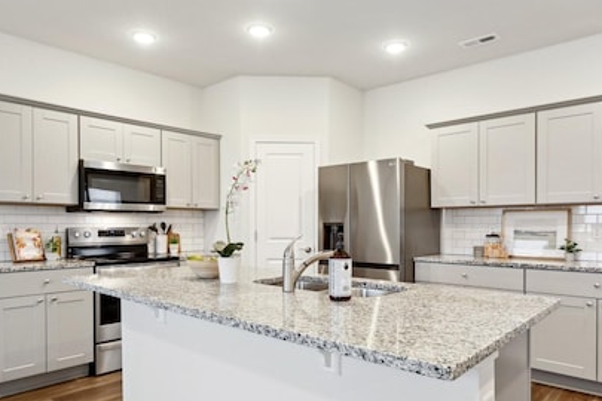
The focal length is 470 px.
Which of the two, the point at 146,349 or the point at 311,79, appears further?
the point at 311,79

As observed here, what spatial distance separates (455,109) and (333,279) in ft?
11.0

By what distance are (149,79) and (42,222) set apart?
180 centimetres

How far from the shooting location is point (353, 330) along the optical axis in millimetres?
1326

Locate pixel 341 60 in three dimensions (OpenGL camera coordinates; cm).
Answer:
(37, 129, -442)

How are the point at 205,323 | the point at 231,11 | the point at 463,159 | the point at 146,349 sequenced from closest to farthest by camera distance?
the point at 205,323
the point at 146,349
the point at 231,11
the point at 463,159

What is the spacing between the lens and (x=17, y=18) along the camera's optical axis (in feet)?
11.7

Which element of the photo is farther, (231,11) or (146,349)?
(231,11)

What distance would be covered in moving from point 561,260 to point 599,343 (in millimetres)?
854

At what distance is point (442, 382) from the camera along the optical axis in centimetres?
129

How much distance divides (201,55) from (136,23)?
745 mm

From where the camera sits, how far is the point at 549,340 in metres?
3.37

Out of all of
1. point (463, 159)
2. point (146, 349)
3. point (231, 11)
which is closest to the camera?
point (146, 349)

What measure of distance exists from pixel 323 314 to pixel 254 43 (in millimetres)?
3035

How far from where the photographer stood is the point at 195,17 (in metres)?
3.55

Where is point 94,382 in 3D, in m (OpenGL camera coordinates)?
(-1.59, -1.41, -3.49)

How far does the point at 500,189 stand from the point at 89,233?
3587 millimetres

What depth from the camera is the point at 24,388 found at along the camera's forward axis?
3.28 m

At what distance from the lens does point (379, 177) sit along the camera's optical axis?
4.17 meters

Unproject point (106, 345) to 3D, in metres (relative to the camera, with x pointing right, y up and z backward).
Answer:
(-1.59, -1.19, -3.72)

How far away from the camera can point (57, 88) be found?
4130mm

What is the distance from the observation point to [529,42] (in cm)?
401

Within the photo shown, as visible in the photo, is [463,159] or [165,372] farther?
[463,159]
